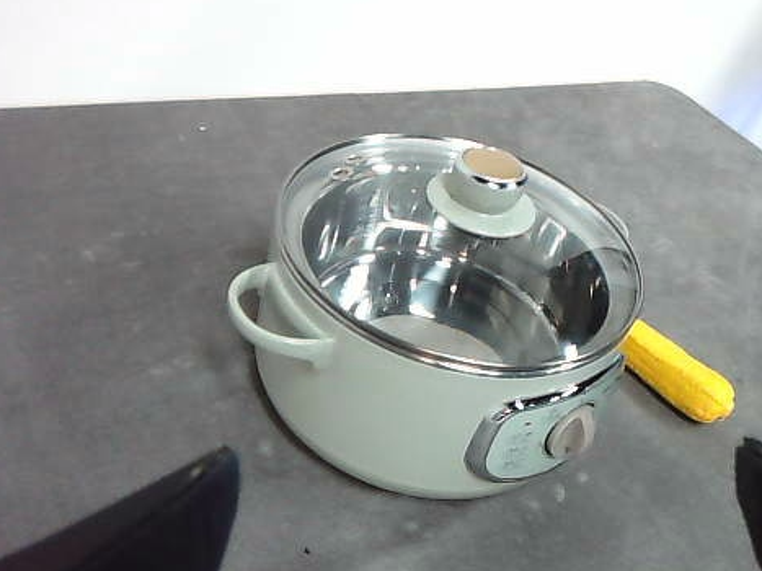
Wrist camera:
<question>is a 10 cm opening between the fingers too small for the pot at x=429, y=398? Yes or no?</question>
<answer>Yes.</answer>
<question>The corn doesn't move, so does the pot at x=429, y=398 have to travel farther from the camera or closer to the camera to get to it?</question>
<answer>farther</answer>
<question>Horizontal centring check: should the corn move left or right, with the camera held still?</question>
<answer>left</answer>
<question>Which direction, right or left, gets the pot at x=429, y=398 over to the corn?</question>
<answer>right</answer>
